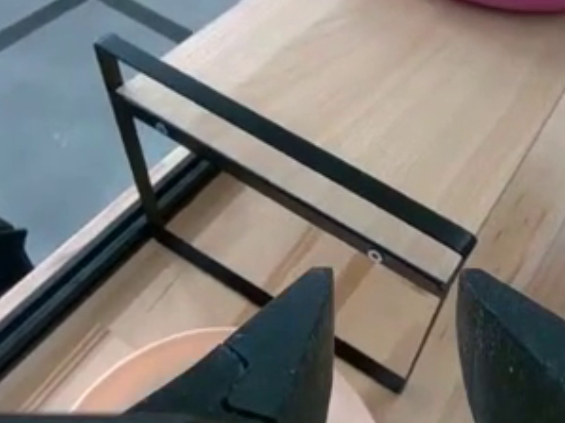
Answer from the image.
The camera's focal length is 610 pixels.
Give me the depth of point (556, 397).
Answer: It's 0.066 m away.
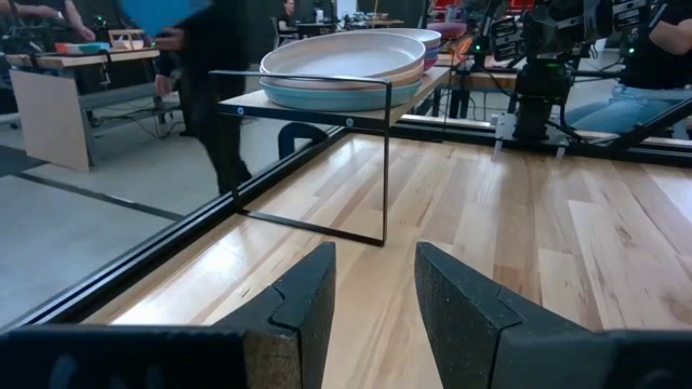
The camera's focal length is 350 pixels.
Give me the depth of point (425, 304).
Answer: It's 0.094 m away.
